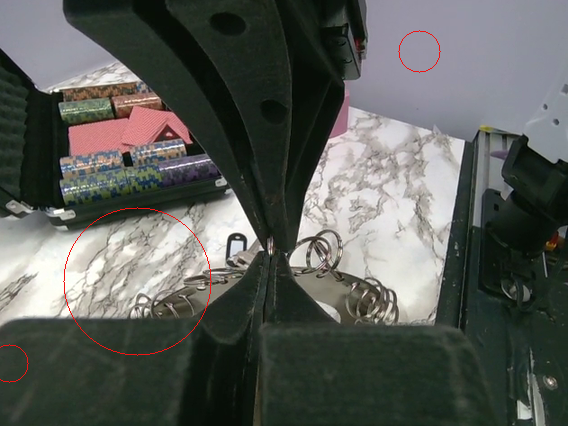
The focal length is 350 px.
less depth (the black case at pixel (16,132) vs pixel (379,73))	The black case at pixel (16,132)
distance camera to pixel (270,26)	7.7cm
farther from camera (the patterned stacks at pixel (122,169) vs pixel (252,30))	The patterned stacks at pixel (122,169)
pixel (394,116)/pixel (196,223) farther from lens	Pixel (394,116)
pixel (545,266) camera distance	41.3cm
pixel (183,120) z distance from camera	11.8cm
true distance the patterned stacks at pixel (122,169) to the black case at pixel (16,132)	15.2cm
